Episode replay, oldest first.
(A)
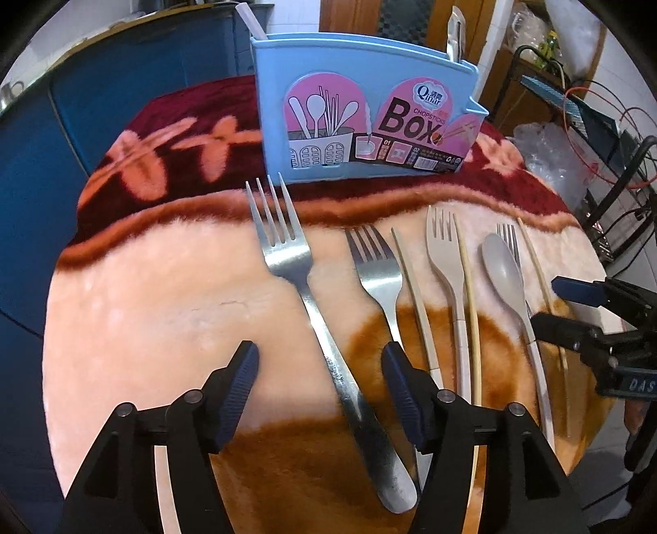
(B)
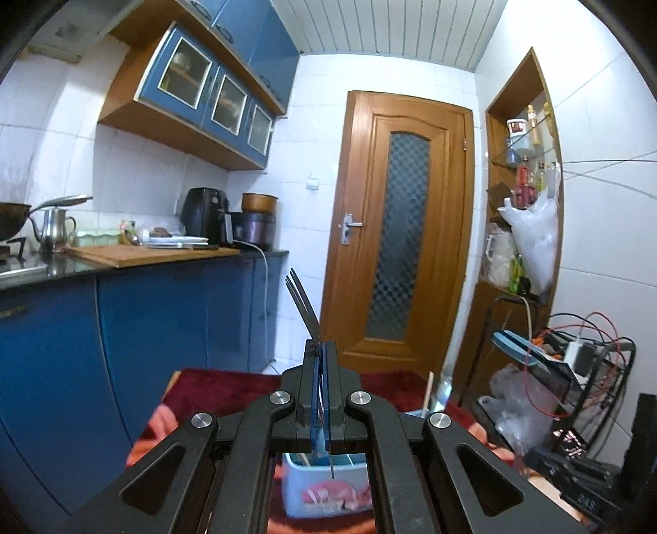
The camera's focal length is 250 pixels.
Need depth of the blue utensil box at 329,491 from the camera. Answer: 18.5 cm
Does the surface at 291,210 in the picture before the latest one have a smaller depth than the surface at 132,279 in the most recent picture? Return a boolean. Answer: true
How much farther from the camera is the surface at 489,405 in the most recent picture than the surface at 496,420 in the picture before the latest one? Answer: 42.3 cm
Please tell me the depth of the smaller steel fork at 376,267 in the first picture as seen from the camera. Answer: 13.7 cm
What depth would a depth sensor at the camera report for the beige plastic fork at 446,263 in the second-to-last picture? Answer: 14.2 cm
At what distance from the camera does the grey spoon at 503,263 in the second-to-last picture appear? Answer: 14.2 cm
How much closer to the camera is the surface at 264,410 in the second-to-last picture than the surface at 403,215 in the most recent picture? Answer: 128.8 cm
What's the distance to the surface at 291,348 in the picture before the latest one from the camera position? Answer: 11.8 cm
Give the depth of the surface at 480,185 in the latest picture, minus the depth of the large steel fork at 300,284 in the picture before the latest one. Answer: 115.4 cm
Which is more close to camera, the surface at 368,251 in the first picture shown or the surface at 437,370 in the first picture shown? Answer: the surface at 437,370 in the first picture shown
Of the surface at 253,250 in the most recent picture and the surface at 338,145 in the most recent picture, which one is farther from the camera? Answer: the surface at 338,145 in the most recent picture
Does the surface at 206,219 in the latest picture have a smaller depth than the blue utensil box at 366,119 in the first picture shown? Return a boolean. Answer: false
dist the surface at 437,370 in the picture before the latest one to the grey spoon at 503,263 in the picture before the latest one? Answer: 9.3 cm
